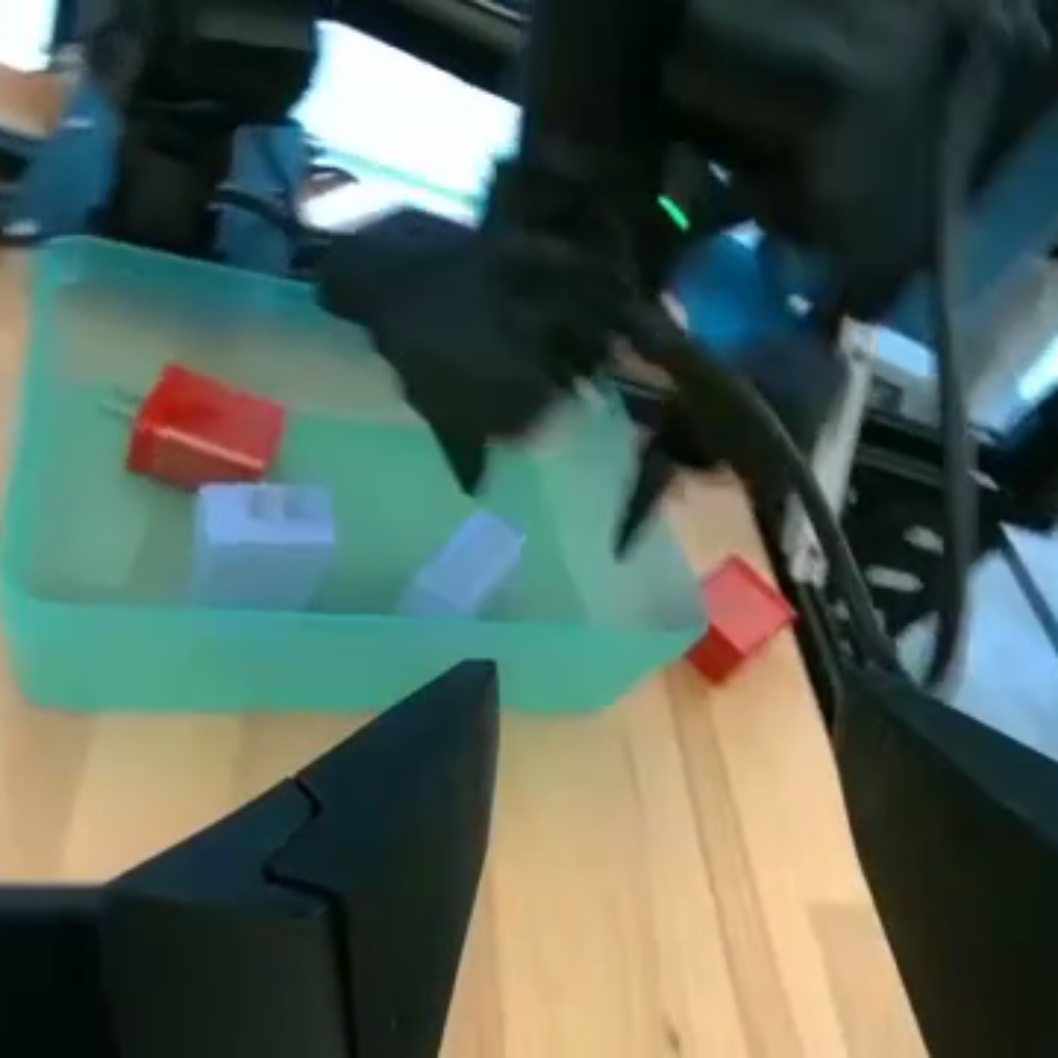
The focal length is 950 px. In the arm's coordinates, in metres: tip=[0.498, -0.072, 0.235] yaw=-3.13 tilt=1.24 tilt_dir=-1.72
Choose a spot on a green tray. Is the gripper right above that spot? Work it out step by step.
Green tray: pixel (107, 621)
Where the gripper would land: below the image
Offset right in the image ≈ -0.086 m
Offset up in the image ≈ 0.127 m
Image right, in the arm's axes = (cos(yaw), sin(yaw)) = (cos(-3.13), sin(-3.13)) = (-1.000, -0.012)
Image up, in the arm's axes = (-sin(yaw), cos(yaw)) = (0.012, -1.000)
Move = offset right * image right + offset up * image up = -0.086 * (-1.000, -0.012) + 0.127 * (0.012, -1.000) = (0.088, -0.126) m
Goal = tip + move = (0.498, -0.072) + (0.088, -0.126) = (0.586, -0.198) m
Length of the move = sqrt(0.088^2 + (-0.126)^2) = 0.154 m
Lined up (within 0.02 m)? 0.154 >= 0.02, so no
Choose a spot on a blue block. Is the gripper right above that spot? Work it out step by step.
Blue block: pixel (263, 524)
Where the gripper would land: below the image
Offset right in the image ≈ -0.054 m
Offset up in the image ≈ 0.187 m
Image right, in the arm's axes = (cos(yaw), sin(yaw)) = (cos(-3.13), sin(-3.13)) = (-1.000, -0.012)
Image up, in the arm's axes = (-sin(yaw), cos(yaw)) = (0.012, -1.000)
Move = offset right * image right + offset up * image up = -0.054 * (-1.000, -0.012) + 0.187 * (0.012, -1.000) = (0.056, -0.186) m
Goal = tip + move = (0.498, -0.072) + (0.056, -0.186) = (0.554, -0.258) m
Length of the move = sqrt(0.056^2 + (-0.186)^2) = 0.194 m
Lined up (within 0.02 m)? 0.194 >= 0.02, so no
